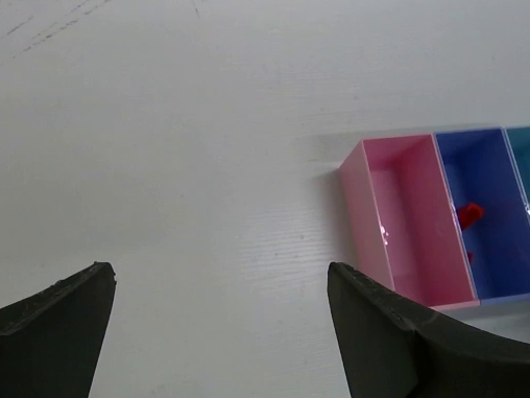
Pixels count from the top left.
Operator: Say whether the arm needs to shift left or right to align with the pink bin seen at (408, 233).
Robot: right
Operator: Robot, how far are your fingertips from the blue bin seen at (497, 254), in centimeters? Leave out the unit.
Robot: 38.9
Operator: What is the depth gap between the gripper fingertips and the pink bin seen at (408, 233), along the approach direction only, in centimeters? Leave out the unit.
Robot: 18.8
